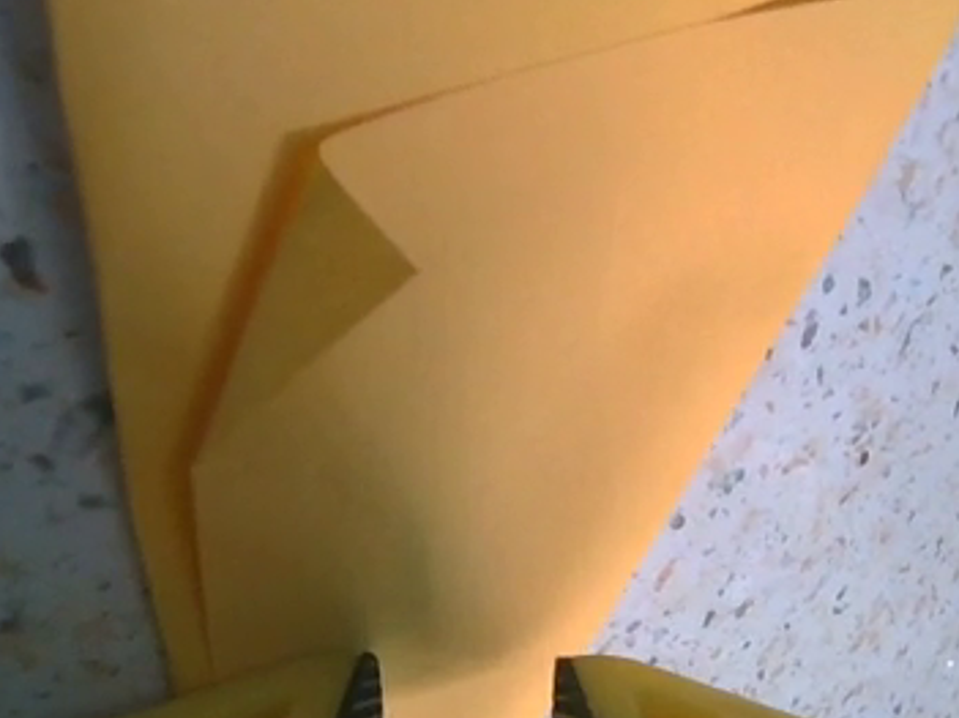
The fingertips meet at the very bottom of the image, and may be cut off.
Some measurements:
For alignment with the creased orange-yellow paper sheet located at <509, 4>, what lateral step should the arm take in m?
Right: 0.003 meters
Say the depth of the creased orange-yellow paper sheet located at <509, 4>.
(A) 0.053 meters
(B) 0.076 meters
(B)
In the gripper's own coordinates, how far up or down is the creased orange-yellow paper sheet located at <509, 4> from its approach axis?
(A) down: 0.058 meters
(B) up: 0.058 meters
(B)
